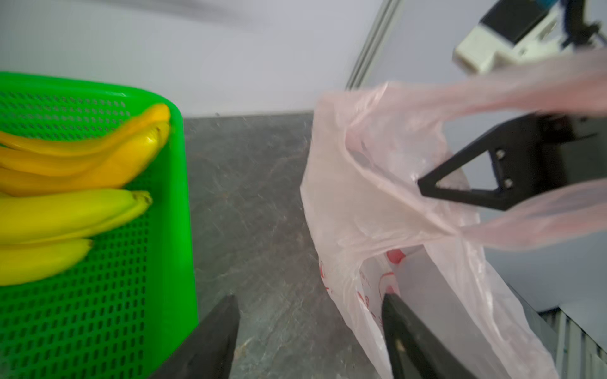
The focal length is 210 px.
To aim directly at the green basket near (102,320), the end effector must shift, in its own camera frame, down.
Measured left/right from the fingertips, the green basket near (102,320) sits 202 millimeters to the left.
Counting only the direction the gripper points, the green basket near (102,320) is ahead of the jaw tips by 70 millimeters.
